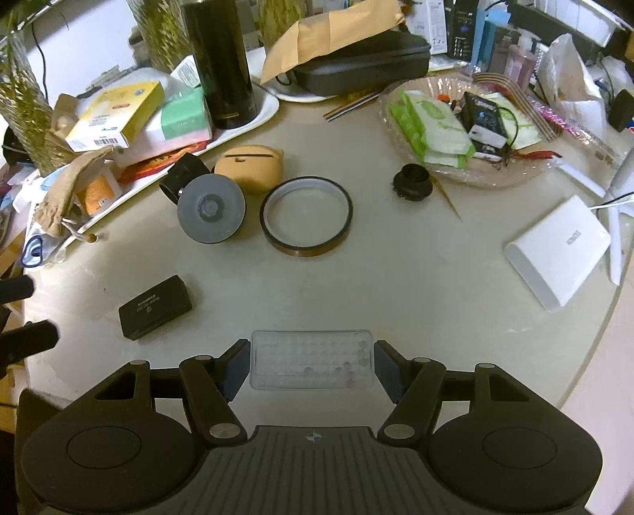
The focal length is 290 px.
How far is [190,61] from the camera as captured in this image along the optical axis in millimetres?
296

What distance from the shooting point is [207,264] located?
25.9 cm

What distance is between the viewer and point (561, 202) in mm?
264

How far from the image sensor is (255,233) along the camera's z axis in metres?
0.27

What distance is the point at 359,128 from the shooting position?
1.112ft

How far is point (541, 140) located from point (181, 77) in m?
0.50

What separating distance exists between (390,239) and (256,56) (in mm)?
502

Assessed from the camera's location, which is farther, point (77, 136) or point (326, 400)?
point (77, 136)

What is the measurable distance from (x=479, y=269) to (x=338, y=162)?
0.18 metres

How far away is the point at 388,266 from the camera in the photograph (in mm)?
245

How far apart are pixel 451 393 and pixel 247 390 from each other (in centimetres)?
16.4

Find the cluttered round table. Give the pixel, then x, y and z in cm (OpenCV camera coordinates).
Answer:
[416, 285], at (8.4, 0.8, 23.5)

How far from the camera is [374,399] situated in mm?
196

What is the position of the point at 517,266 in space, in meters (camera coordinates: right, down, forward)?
(0.188, -0.008, 0.228)

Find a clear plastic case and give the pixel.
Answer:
[311, 365]

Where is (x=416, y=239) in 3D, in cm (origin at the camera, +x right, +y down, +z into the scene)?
(9.2, -3.2, 25.5)

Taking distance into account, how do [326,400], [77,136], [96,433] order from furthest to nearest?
1. [77,136]
2. [326,400]
3. [96,433]

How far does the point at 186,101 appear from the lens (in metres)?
0.30

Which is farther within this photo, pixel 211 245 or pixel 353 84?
pixel 353 84
